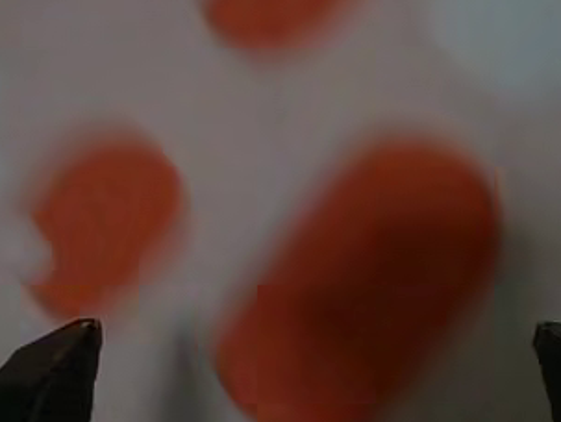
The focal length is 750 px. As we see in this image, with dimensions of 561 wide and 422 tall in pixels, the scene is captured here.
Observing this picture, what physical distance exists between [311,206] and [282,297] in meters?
0.021

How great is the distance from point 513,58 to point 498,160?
0.90 inches

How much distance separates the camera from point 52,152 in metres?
0.189

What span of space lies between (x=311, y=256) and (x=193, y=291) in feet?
0.093

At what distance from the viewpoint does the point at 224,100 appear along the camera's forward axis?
0.180m

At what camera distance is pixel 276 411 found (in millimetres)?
163

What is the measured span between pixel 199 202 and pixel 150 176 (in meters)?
0.014

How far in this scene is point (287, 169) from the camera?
0.173 m

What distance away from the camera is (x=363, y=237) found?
0.544 ft

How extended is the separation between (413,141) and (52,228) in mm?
88

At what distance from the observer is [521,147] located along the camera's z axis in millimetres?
165

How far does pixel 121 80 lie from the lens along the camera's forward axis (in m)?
0.189

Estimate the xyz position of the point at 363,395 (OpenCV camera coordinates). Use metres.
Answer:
(0.018, 0.039, 0.160)

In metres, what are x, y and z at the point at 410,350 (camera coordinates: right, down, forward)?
(0.027, 0.030, 0.160)

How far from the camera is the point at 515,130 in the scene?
16.5cm

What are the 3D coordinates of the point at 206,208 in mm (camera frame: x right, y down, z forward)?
(-17, 0, 175)

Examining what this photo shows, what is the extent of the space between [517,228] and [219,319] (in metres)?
0.068

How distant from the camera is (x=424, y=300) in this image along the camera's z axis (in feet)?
0.530
